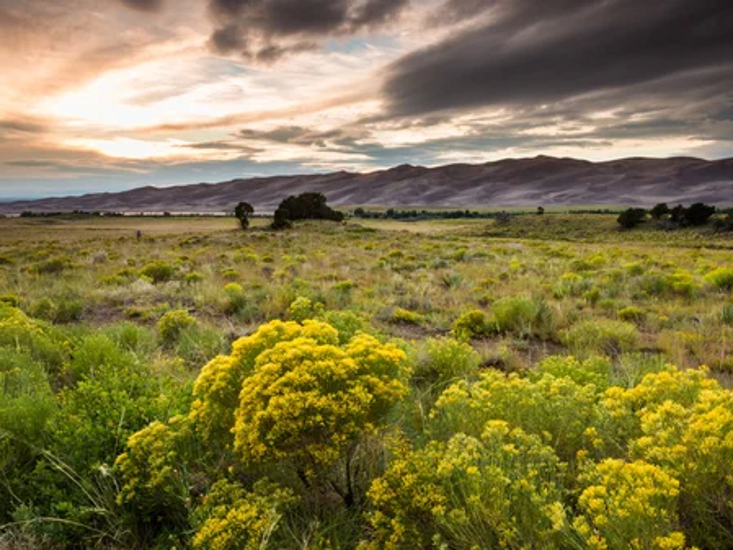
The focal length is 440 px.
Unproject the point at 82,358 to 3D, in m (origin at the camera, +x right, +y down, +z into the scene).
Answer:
(-3.54, 1.04, 5.26)

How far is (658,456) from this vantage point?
2.61 m

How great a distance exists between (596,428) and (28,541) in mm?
4076

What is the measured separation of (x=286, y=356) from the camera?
2.90m

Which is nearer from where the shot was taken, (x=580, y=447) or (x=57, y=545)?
(x=57, y=545)

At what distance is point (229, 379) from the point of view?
3271 mm

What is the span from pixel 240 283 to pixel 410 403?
32.1 ft

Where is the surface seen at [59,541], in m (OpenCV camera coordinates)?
(-2.05, 1.77, 2.81)

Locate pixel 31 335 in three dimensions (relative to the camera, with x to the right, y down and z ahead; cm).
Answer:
(-456, 82, 573)

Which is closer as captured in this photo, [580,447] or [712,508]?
[712,508]

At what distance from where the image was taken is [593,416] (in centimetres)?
355

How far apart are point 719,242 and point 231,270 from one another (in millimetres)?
51108

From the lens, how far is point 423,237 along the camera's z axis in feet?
128

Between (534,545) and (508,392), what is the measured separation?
1.21m

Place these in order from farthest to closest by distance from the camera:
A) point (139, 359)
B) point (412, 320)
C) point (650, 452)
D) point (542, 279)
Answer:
1. point (542, 279)
2. point (412, 320)
3. point (139, 359)
4. point (650, 452)

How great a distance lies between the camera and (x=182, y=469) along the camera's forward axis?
131 inches

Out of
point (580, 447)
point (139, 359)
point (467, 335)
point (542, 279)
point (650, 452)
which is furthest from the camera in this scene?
point (542, 279)

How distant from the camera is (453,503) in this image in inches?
115

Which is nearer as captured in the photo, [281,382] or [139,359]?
[281,382]

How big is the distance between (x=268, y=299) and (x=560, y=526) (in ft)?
28.3

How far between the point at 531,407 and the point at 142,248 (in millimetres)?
27453

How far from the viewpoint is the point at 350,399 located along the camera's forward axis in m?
2.79

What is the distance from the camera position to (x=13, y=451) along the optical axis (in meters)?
3.34
